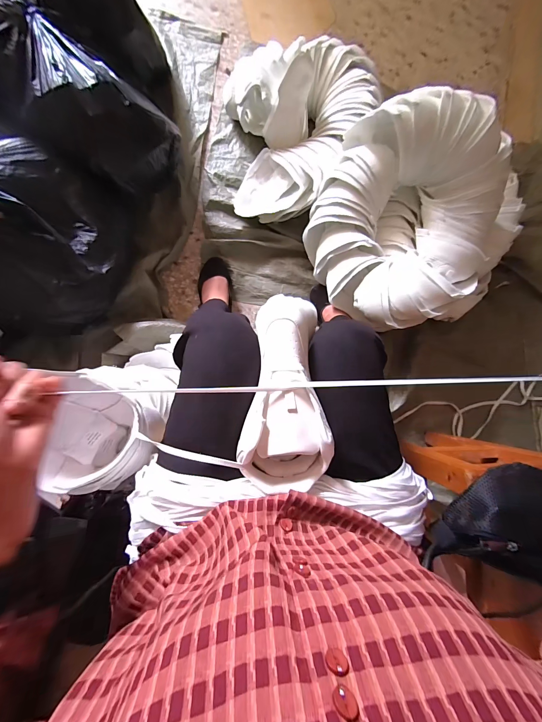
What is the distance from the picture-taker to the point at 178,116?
36.03 inches

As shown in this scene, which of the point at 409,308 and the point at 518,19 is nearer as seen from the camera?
the point at 409,308

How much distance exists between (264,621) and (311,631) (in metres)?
0.029

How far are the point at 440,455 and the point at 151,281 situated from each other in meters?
0.792

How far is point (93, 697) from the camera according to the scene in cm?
19.9

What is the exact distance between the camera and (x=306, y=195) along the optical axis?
2.659ft

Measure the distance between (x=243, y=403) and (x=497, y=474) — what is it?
369mm

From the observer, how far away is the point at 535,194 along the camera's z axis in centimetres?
99.6

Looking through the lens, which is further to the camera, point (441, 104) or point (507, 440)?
point (507, 440)

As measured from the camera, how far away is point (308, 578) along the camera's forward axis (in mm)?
225

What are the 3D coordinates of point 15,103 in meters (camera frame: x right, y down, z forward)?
(-0.524, -0.530, 0.605)

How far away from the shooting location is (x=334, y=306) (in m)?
0.838

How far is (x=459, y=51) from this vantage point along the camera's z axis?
99.7cm

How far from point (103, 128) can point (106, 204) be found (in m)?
0.148

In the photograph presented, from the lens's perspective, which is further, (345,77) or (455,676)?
(345,77)

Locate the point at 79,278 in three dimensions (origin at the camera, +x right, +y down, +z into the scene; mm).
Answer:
(-435, -189, 670)

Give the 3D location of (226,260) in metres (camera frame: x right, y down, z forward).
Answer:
(-0.130, -0.295, 0.864)

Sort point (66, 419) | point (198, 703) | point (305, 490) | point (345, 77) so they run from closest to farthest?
1. point (198, 703)
2. point (305, 490)
3. point (66, 419)
4. point (345, 77)

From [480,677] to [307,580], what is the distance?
0.107 metres

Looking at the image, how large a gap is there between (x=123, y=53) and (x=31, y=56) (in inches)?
10.40

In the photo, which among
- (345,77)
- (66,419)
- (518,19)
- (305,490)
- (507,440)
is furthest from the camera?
(518,19)

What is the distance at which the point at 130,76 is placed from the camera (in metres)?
0.770

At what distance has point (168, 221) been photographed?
0.870 meters
